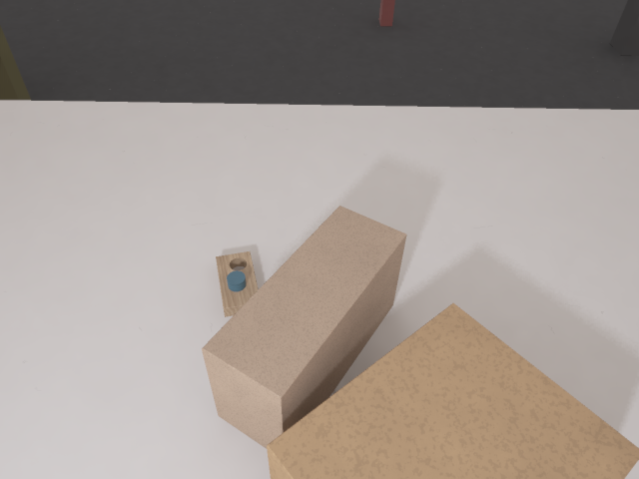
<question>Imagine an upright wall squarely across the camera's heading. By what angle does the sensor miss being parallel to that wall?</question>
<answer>44°</answer>
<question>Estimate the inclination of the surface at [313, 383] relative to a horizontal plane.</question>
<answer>90°</answer>
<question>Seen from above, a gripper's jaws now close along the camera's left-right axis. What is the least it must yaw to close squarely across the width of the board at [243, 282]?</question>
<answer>15°</answer>
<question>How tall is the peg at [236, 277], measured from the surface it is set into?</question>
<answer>1.3 centimetres</answer>
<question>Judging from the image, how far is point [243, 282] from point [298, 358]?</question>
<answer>18.9 centimetres</answer>
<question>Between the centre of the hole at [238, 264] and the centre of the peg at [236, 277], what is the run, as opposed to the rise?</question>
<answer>3.2 centimetres</answer>
